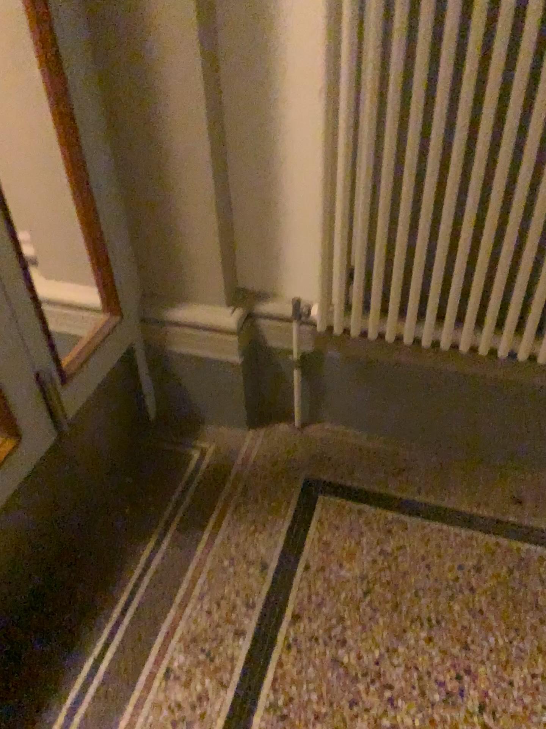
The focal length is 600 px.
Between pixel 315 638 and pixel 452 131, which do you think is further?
pixel 315 638

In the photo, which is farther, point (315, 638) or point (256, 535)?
point (256, 535)

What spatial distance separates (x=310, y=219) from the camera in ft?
5.21

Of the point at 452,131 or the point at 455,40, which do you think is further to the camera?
the point at 452,131

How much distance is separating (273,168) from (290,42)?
0.30 meters

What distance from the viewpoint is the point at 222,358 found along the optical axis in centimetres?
178

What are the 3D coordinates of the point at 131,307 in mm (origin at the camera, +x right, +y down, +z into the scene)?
(-394, -137, 1686)

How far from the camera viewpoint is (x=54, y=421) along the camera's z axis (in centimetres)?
142

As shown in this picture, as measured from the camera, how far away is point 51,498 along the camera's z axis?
150 centimetres

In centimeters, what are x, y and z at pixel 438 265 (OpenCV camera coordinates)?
(41, -23, 150)

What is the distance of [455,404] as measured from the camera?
1755 millimetres

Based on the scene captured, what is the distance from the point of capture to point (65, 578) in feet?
4.97

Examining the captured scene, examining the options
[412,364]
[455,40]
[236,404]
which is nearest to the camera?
[455,40]

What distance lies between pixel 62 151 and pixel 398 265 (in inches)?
35.5

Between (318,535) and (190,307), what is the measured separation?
718 millimetres

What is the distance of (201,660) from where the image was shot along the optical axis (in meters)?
1.35

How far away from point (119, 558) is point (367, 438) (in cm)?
80

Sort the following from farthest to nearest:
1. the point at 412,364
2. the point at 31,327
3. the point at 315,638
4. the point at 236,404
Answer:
the point at 236,404 → the point at 412,364 → the point at 315,638 → the point at 31,327

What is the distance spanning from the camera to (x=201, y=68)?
132cm

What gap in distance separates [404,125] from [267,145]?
381mm

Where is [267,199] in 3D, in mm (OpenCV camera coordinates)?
(-12, -414, 1590)

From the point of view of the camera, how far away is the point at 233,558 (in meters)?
1.55

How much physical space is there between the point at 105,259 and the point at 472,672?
1.32m
